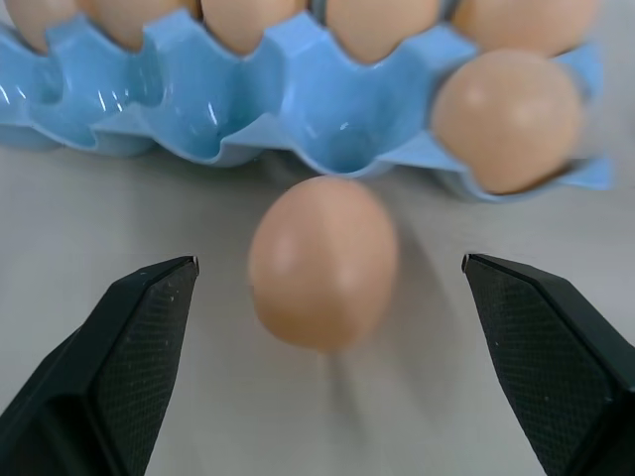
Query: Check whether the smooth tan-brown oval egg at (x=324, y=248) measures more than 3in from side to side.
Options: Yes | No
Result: No
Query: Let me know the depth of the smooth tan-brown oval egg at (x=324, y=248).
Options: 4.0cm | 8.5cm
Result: 8.5cm
